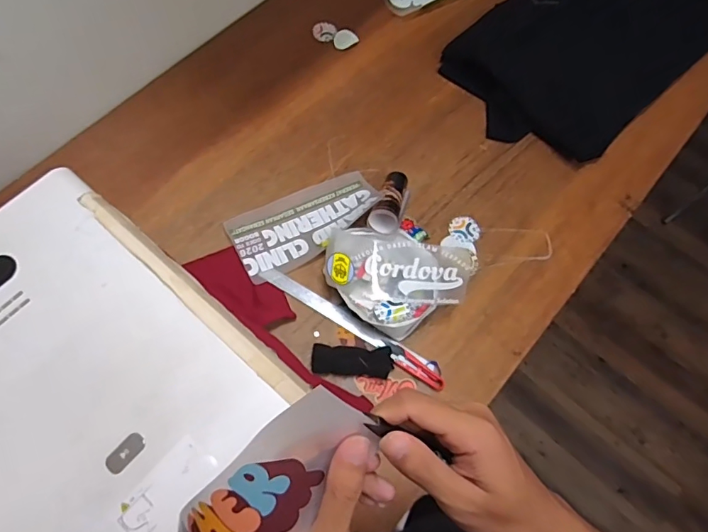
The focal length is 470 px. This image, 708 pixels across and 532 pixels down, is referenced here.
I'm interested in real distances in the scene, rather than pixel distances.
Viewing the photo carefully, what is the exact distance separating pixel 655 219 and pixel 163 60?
1.807 metres

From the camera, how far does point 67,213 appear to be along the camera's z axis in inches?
25.02

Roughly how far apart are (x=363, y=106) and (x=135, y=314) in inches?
25.22

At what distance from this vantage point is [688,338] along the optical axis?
1736mm

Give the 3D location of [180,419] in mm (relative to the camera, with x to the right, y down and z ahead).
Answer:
(-210, 185, 541)

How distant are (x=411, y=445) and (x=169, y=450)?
0.382 meters

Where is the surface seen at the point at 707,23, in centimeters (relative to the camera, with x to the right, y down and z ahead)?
(80.0, -55.3, 121.0)

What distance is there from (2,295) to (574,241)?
37.15 inches

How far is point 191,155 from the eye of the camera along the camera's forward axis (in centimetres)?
91.6

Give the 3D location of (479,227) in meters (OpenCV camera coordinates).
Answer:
(0.224, -0.068, 0.898)

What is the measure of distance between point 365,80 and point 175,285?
0.639m

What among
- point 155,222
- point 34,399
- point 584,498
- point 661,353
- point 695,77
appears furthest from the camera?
point 661,353

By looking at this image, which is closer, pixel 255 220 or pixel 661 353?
pixel 255 220

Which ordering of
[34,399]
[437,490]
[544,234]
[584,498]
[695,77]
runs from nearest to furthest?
[437,490], [34,399], [544,234], [695,77], [584,498]

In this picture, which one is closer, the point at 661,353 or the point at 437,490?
the point at 437,490

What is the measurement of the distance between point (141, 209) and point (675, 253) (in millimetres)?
1881

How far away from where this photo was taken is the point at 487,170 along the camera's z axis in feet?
3.173

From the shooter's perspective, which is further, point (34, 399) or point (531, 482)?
point (34, 399)

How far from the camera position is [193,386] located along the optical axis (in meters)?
0.558

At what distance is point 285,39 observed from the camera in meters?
1.075

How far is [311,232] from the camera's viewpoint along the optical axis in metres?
0.857

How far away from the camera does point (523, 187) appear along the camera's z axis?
97.0cm

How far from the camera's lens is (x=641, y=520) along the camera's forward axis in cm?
147.6
